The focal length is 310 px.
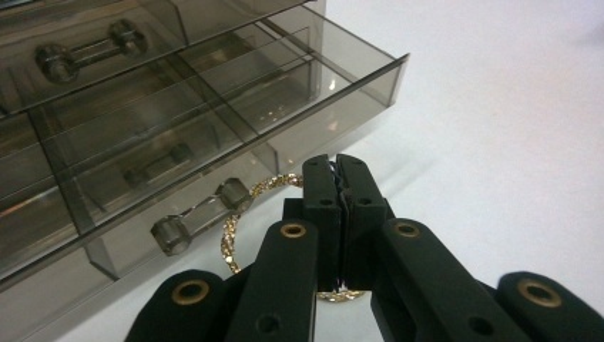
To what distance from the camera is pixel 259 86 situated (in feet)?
0.59

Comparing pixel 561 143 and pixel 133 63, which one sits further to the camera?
pixel 561 143

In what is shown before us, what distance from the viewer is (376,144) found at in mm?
202

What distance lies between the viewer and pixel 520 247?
161mm

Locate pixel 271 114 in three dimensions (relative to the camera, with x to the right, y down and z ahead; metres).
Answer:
(-0.020, -0.037, 0.201)

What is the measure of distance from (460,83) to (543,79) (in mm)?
69

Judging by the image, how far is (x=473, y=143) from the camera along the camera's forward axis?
0.669ft

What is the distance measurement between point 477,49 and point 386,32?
81mm

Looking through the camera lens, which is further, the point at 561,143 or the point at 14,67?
the point at 561,143

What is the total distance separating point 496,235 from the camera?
164 mm

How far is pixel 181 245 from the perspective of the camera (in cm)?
10.7

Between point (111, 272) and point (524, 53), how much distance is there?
1.097 ft

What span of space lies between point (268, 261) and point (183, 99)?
115 mm

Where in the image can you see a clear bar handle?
[202,214]

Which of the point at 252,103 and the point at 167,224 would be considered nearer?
the point at 167,224

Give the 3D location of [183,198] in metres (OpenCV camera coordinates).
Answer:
(-0.041, 0.010, 0.107)

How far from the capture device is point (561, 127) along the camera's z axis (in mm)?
213

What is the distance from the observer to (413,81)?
0.24 m
